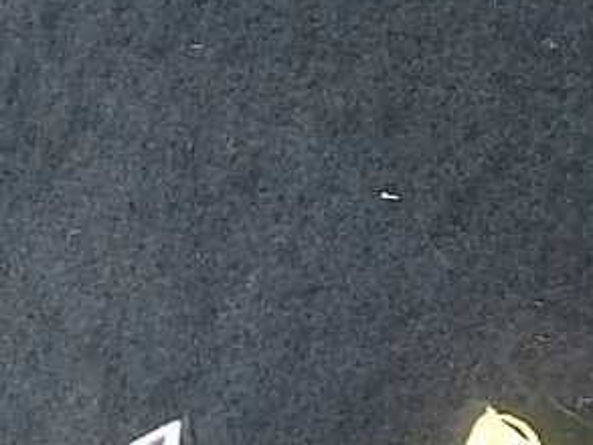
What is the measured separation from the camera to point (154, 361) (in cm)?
16.7

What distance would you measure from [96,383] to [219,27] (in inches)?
3.08

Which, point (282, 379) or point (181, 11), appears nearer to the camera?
point (282, 379)

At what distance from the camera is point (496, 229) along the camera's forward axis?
171 mm

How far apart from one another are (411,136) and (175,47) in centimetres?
5.3

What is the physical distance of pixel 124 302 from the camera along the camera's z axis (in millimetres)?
172

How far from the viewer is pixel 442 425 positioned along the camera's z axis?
157mm

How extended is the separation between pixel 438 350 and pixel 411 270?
0.016 m

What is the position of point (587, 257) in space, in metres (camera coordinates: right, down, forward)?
(0.051, 0.006, 0.167)

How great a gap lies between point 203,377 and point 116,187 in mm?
43

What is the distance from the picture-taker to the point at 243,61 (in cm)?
19.0

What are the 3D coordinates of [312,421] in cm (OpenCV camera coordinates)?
(0.3, 3.5, 16.0)

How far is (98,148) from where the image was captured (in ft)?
0.609

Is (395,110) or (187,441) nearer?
(187,441)

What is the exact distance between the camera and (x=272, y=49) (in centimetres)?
19.1

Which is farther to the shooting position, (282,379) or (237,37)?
(237,37)

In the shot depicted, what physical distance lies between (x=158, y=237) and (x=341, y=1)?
0.204ft

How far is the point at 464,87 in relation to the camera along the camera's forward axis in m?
0.183

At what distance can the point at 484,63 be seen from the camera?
7.27 inches

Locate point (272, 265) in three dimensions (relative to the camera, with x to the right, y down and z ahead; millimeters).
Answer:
(-5, 8, 172)

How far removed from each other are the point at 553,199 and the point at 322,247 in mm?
43
